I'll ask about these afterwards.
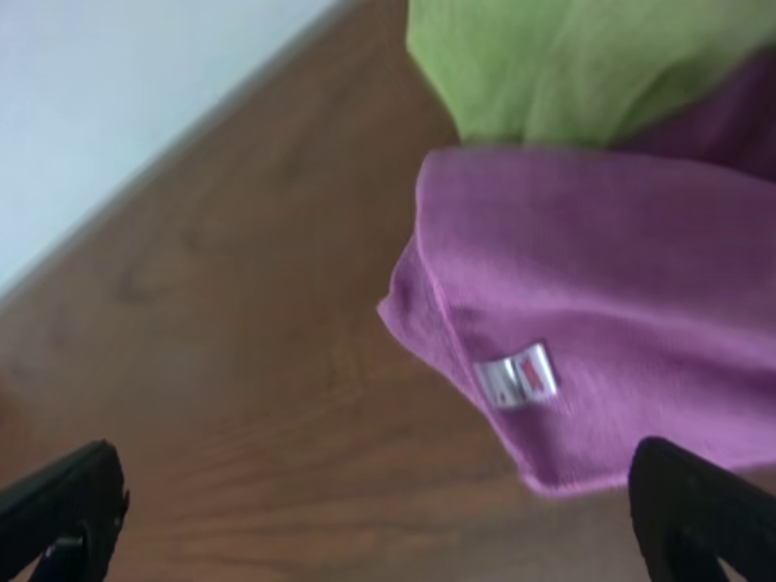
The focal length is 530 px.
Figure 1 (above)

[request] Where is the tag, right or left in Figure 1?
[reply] right
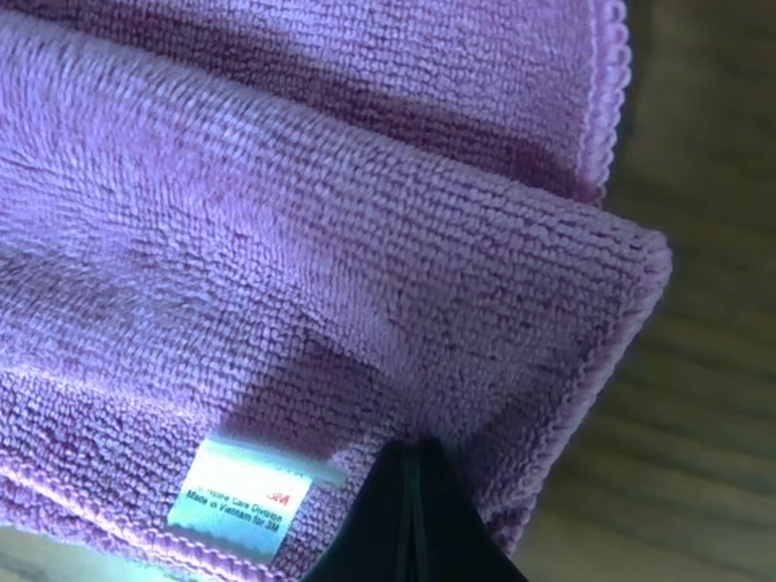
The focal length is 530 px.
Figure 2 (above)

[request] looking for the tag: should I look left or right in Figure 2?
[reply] left
